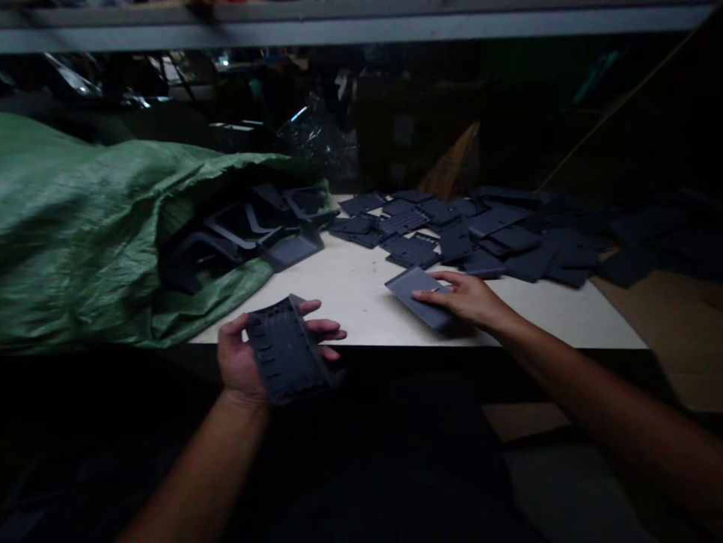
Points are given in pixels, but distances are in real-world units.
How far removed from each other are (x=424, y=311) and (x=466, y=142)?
0.496 m

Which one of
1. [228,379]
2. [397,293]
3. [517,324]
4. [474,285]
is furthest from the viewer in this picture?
[397,293]

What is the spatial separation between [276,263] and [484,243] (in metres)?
0.448

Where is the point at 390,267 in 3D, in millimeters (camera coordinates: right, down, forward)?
(62, -11, 526)

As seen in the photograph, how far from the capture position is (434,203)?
2.089 ft

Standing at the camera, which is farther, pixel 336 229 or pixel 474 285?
pixel 336 229

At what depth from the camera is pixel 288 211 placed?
59.6cm

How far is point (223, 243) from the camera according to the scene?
48.7cm

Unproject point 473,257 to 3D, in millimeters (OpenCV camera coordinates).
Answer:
(233, -39, 503)

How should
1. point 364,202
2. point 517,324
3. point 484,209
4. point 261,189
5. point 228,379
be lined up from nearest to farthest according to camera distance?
1. point 228,379
2. point 517,324
3. point 261,189
4. point 484,209
5. point 364,202

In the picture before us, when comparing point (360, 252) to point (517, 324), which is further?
point (360, 252)

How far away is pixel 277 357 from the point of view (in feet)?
0.870

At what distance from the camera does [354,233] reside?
600 mm

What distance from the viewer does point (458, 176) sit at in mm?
610

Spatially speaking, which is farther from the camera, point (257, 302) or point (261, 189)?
point (261, 189)

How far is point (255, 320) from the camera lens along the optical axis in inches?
11.23

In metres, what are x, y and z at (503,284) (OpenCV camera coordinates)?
(0.282, 0.035, 0.483)

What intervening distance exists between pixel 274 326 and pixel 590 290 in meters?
0.581

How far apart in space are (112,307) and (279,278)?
253mm

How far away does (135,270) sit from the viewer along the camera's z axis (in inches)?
13.33

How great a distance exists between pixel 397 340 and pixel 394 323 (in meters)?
0.039

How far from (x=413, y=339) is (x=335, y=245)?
32.7cm

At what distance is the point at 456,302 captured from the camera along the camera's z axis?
0.337 m
